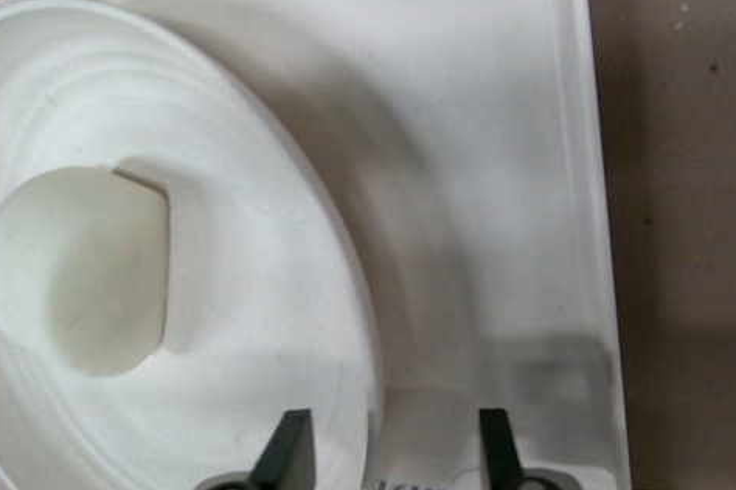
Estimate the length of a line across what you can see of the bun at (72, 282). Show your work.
Actual size: about 6.0 cm
Opposite edges: (66, 366), (81, 168)
Apparent size = sqrt((81 - 66)^2 + (366 - 168)^2) = 199 px
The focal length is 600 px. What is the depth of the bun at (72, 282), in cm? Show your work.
Distance = focal length * actual size / apparent size = 600 * 6.0 / 199 = 18.1 cm
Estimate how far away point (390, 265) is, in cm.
16.9
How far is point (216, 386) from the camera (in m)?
0.210
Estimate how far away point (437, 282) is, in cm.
16.5
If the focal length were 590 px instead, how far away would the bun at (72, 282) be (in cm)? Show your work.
Distance = focal length * actual size / apparent size = 590 * 6.0 / 199 = 17.8 cm
